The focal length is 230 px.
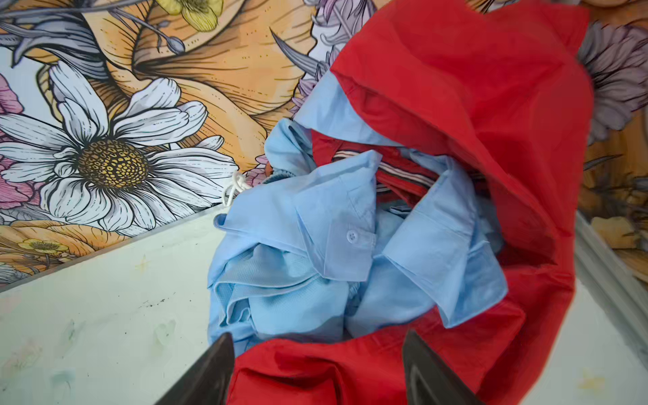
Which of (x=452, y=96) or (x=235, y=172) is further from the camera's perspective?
(x=235, y=172)

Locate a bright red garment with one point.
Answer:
[473,105]

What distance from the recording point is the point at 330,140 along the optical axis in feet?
0.948

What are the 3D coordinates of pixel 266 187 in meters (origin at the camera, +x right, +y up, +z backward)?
(-0.058, 0.027, -0.256)

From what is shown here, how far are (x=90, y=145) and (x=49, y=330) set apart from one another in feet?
1.127

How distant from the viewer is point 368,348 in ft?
0.643

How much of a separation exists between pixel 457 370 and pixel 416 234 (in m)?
0.116

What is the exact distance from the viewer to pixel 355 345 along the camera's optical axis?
7.71 inches

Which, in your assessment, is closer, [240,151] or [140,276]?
[240,151]

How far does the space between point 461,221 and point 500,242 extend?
50 mm

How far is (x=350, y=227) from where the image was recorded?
22.2 cm

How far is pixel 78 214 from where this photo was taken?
1.287 ft

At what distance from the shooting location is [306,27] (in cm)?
24.2

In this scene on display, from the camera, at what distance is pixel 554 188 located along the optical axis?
0.176 m

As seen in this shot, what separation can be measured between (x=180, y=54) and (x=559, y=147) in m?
0.356

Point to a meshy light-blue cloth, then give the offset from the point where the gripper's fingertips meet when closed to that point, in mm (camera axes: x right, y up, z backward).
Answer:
(280, 301), offset (-35, -29, -124)

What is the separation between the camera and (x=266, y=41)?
0.803 feet

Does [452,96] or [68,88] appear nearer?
[452,96]

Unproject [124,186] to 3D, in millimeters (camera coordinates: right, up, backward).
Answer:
(-309, 42, -361)
